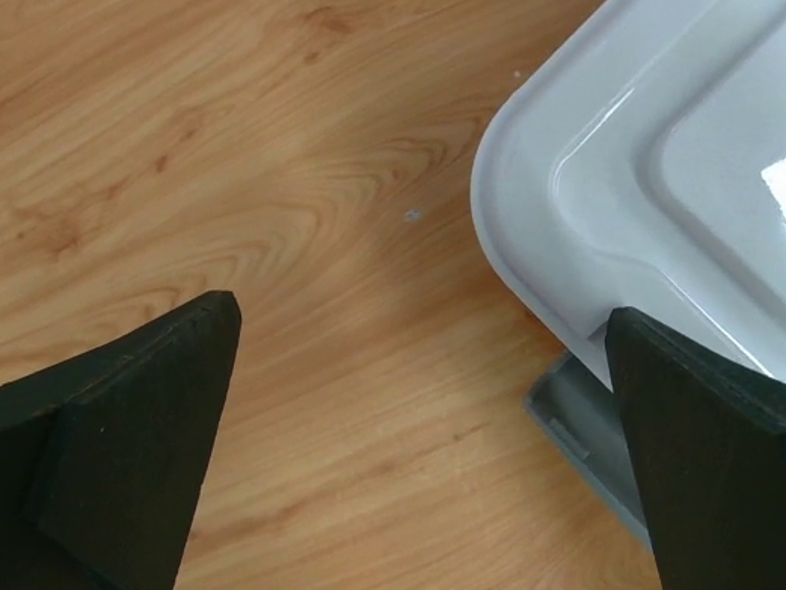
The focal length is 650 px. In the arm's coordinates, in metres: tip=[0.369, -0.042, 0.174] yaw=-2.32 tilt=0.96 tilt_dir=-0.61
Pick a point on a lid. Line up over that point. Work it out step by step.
Lid: pixel (770, 141)
Going straight down, the gripper lands at: (491, 299)
Offset right in the picture ≈ 0.079 m
Offset up in the picture ≈ 0.041 m
Picture right, in the arm's axes = (cos(yaw), sin(yaw)) = (cos(-2.32), sin(-2.32)) = (-0.681, -0.732)
Picture up, in the arm's axes = (-sin(yaw), cos(yaw)) = (0.732, -0.681)
Move = offset right · picture right + offset up · picture up = 0.079 · (-0.681, -0.732) + 0.041 · (0.732, -0.681) = (-0.024, -0.086) m
Target = tip + move = (0.369, -0.042) + (-0.024, -0.086) = (0.345, -0.128) m
Length of the move = √((-0.024)² + (-0.086)²) = 0.089 m
Lined up to begin with (within 0.02 m)? 0.089 ≥ 0.02, so no
